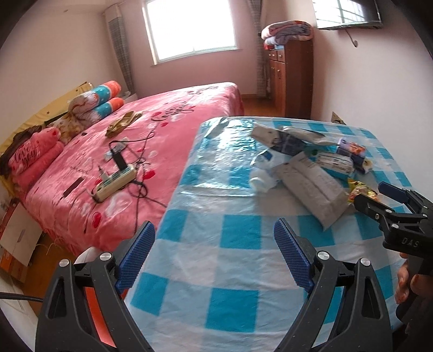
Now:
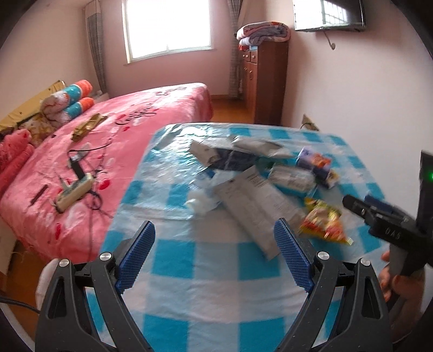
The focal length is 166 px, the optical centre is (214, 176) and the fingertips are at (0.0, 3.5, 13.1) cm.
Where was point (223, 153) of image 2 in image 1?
[283, 136]
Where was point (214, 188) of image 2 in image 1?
[272, 169]
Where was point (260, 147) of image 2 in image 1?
[307, 135]
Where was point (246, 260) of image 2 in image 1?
[306, 231]
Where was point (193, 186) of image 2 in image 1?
[254, 167]
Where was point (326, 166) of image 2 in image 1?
[362, 153]
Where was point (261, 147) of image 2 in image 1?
[308, 135]
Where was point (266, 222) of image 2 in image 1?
[321, 195]
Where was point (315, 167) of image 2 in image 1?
[353, 154]
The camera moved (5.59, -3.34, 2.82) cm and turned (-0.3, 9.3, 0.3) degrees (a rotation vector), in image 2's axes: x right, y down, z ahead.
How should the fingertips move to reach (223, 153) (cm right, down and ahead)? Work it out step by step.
In image 1: (283, 136)
Lens distortion: too large to triangulate
Estimated depth ~ 23.5 cm
Right of the camera = (x - centre x) * depth / focal length = (223 - 214) * 23.5 / 166 = 1.3 cm
Down from the camera = (y - centre y) * depth / focal length = (153 - 176) * 23.5 / 166 = -3.3 cm
From the fingertips = (right, down, depth) - fingertips = (1.3, -3.3, 23.5) - (0.0, 3.5, 13.1) = (1.3, -6.8, 10.4) cm
Would the fingertips close on that exact spot? no
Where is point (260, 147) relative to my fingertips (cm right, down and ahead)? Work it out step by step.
In image 1: (307, 135)
Lens distortion: too large to triangulate
Estimated depth ~ 30.4 cm
Right of the camera ~ 8.8 cm
Down from the camera ~ -5.5 cm
From the fingertips = (right, down, depth) - fingertips = (8.8, -5.5, 30.4) - (0.0, 3.5, 13.1) = (8.8, -9.0, 17.3) cm
Would the fingertips close on that exact spot? no
